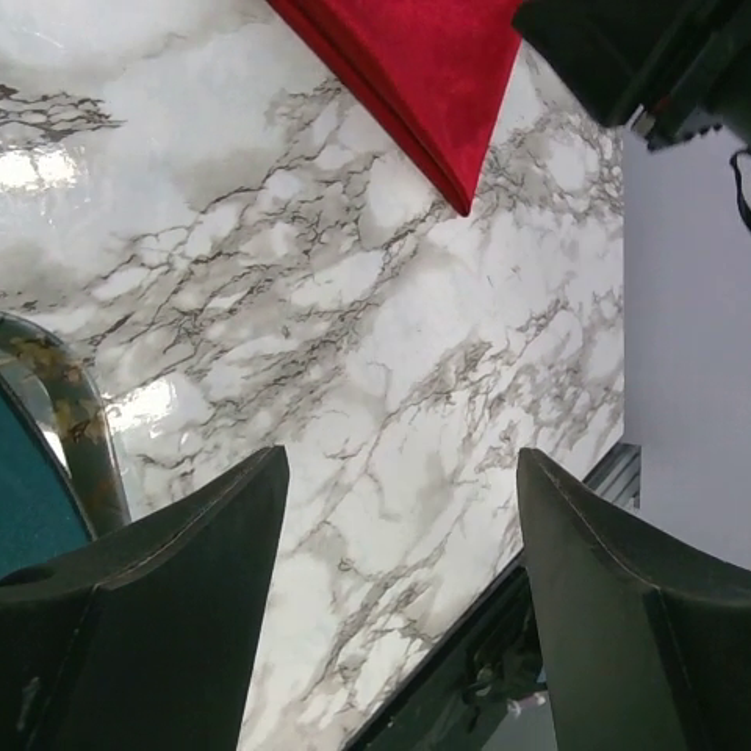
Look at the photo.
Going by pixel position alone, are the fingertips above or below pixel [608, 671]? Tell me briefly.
The fingertips appear above pixel [608, 671] in the picture.

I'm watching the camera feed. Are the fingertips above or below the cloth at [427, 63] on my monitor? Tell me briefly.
The fingertips appear below the cloth at [427, 63] in the 2D image.

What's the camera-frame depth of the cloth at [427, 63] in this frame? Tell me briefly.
370 millimeters or so.

